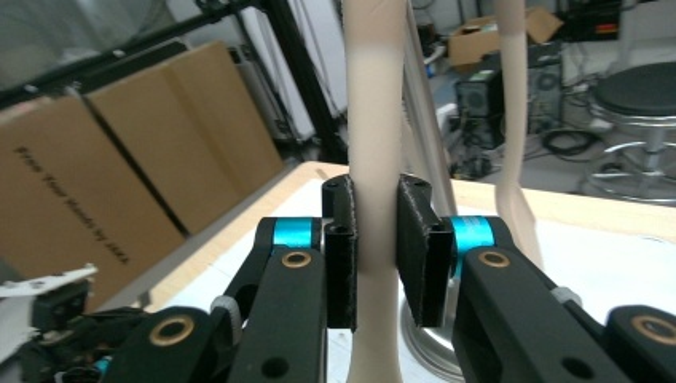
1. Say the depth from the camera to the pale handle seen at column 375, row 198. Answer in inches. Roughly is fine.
4 in.
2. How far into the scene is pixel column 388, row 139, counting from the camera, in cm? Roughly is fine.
8 cm.
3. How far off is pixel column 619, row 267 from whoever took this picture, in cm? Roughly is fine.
34 cm.
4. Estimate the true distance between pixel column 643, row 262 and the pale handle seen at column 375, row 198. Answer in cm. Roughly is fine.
38 cm.
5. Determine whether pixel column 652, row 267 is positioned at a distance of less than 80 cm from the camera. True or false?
True.
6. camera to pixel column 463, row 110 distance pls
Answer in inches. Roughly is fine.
66 in.
